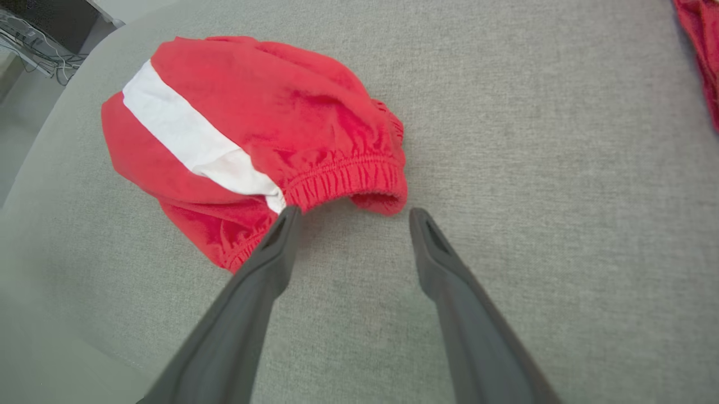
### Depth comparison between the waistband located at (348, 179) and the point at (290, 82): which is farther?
The point at (290, 82) sits farther back.

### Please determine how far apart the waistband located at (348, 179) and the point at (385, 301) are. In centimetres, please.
About 7.3 cm.

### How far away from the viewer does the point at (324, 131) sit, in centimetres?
The point at (324, 131) sits about 15.0 cm away.

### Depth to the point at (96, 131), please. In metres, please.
Estimated at 0.319 m.

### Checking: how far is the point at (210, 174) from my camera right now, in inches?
Roughly 6.6 in.

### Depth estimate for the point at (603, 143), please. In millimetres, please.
The point at (603, 143) sits about 140 mm away.

